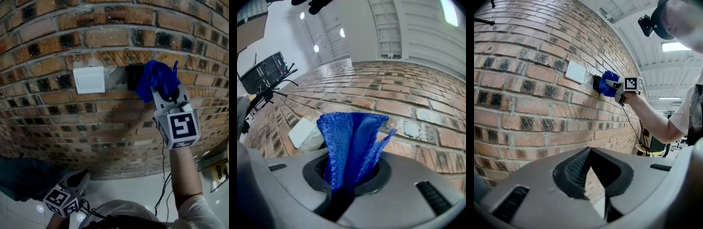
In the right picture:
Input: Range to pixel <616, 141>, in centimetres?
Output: 60.6
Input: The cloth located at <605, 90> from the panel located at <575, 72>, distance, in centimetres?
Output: 18.6
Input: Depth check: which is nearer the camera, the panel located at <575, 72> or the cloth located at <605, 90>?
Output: panel
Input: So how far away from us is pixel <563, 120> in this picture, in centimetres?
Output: 26.8
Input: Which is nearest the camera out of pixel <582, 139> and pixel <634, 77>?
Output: pixel <634, 77>
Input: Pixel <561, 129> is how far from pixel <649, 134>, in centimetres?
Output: 152.3
